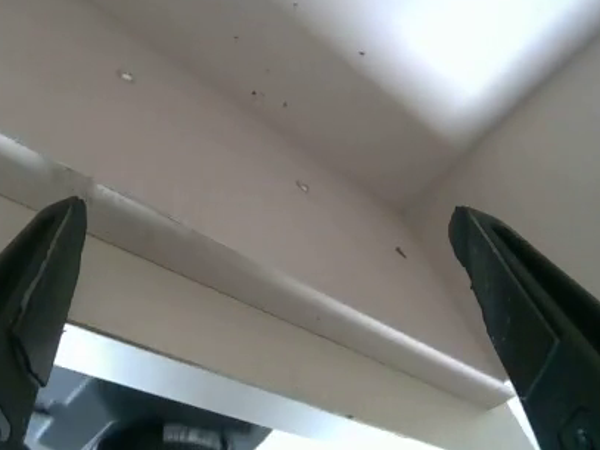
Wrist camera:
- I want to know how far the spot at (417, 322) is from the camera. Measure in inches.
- Around 9 in
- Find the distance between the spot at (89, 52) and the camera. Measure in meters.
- Around 0.18 m
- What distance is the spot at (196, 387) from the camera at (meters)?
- Around 0.13 m
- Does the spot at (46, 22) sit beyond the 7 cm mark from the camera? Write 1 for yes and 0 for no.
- 1
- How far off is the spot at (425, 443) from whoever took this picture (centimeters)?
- Around 17 cm
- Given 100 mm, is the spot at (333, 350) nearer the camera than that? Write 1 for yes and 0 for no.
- 0
